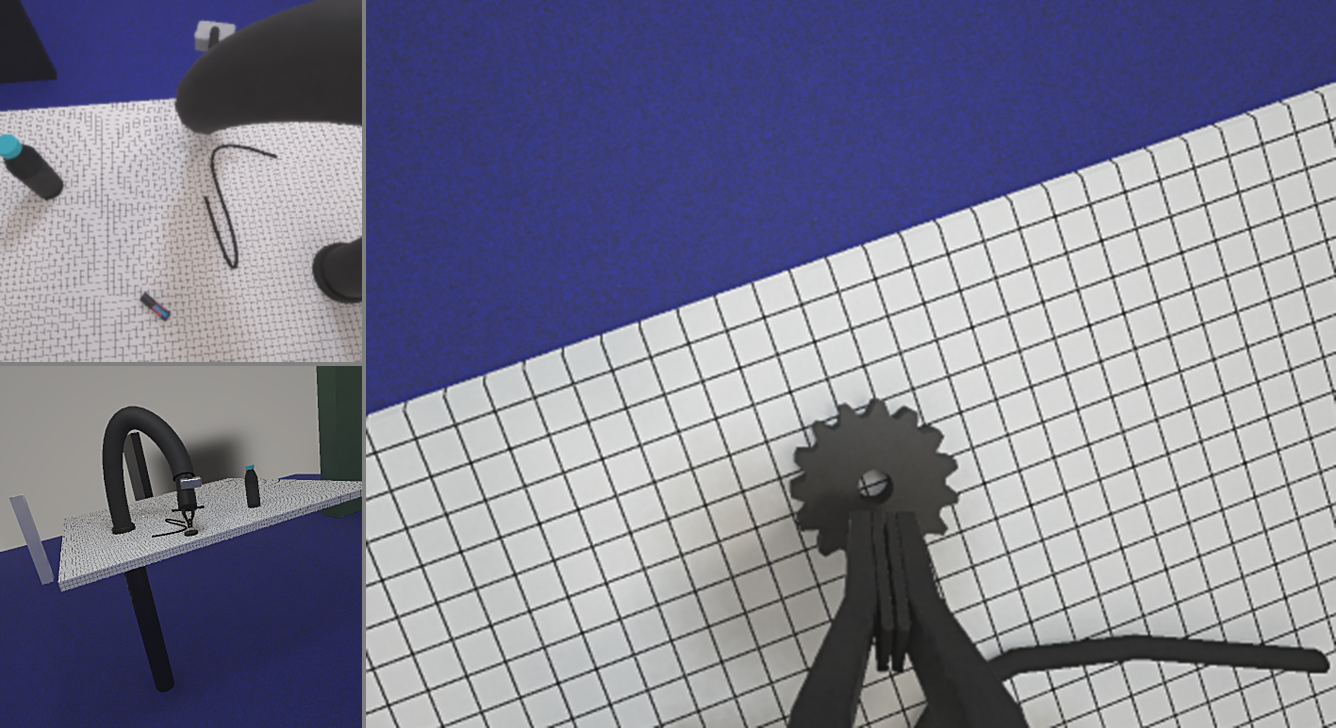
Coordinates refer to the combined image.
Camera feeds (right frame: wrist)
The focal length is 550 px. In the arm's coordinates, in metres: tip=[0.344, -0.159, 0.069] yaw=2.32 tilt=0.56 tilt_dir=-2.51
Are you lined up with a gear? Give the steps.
Gear: at (861, 454)
Going straight down, the gripper lands at: (870, 517)
Gap right in the picture ≈ -0.003 m
Gap up in the picture ≈ 0.016 m
Picture right, in the arm's axes = (cos(yaw), sin(yaw)) = (cos(2.32), sin(2.32)) = (-0.681, 0.732)
Picture up, in the arm's axes = (-sin(yaw), cos(yaw)) = (-0.732, -0.681)
Move = gap right × picture right + gap up × picture up = -0.003 × (-0.681, 0.732) + 0.016 × (-0.732, -0.681) = (-0.010, -0.013) m
New position = tip + move = (0.344, -0.159) + (-0.010, -0.013) = (0.334, -0.172) m
Length of the move = √((-0.010)² + (-0.013)²) = 0.016 m
Lined up (within 0.02 m)? 0.016 < 0.02, so yes
